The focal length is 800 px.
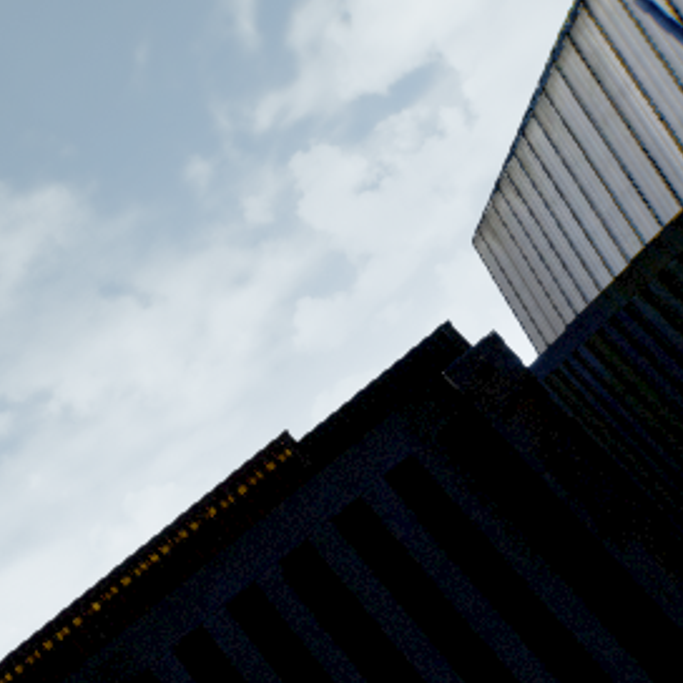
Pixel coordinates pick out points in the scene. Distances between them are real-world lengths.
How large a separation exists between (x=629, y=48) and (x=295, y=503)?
88.8ft

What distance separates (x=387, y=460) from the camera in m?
3.56

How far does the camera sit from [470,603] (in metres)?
3.40

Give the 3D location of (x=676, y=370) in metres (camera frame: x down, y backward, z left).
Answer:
(0.30, -6.55, -2.44)

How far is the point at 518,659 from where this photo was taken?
10.9 ft

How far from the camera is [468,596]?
340 cm

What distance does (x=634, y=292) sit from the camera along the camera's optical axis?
633cm

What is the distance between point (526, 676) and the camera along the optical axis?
331cm

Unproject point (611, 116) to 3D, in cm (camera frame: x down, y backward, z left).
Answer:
(-697, -2970, -851)

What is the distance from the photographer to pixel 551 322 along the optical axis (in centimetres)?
4057

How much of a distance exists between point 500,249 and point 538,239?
424 centimetres

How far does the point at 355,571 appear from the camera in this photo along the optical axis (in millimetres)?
3414

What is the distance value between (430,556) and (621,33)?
89.0 feet

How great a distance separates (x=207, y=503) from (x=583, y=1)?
66.5 ft

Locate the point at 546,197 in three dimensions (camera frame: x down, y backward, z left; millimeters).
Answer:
(-5436, -35978, -7978)

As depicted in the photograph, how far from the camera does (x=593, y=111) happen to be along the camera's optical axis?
30483 millimetres
